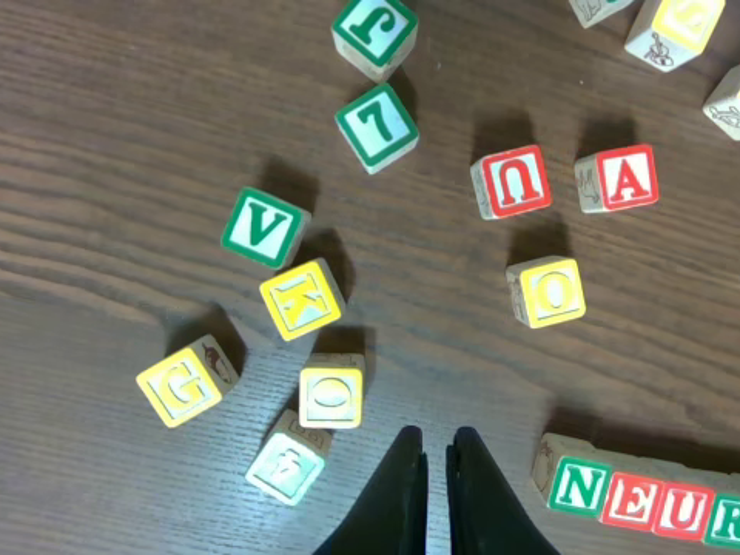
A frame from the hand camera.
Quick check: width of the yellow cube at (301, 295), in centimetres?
3.3 cm
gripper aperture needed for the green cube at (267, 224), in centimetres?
3.3 cm
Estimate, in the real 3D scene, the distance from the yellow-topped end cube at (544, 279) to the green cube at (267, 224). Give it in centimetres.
13.5 cm
